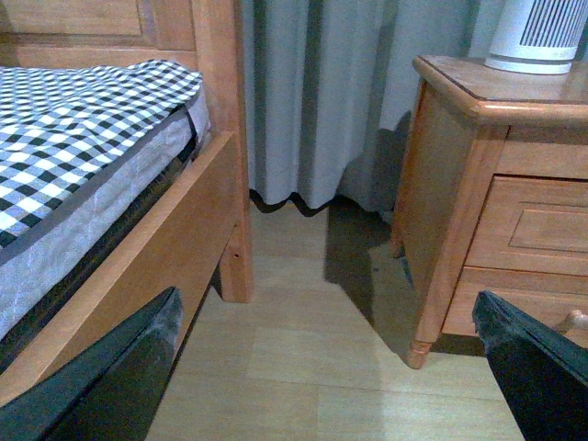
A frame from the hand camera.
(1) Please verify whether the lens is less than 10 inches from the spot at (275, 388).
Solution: No
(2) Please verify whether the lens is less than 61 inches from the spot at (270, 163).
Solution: Yes
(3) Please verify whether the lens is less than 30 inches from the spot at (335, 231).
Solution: No
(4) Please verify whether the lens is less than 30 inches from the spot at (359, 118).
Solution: No
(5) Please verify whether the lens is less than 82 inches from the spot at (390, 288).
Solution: Yes
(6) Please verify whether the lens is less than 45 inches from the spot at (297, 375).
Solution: Yes
